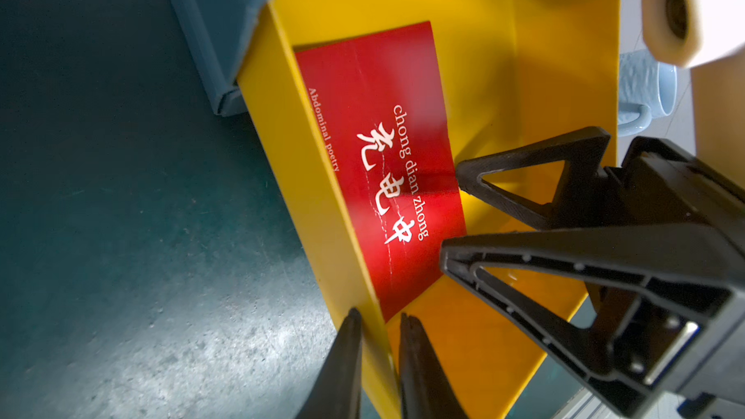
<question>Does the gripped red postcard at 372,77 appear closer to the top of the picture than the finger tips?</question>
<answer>yes</answer>
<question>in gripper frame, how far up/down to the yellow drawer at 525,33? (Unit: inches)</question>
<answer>up by 3 inches</answer>
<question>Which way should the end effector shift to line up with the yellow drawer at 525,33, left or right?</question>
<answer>right</answer>
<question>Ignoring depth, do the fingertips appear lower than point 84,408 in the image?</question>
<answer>no</answer>
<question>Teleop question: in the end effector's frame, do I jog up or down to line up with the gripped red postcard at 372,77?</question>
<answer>up</answer>
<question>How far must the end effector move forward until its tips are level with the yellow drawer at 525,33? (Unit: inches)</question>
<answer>approx. 6 inches</answer>
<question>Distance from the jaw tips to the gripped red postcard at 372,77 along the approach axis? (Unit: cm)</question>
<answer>approx. 7 centimetres</answer>
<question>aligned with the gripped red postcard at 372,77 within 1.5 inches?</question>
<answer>no</answer>
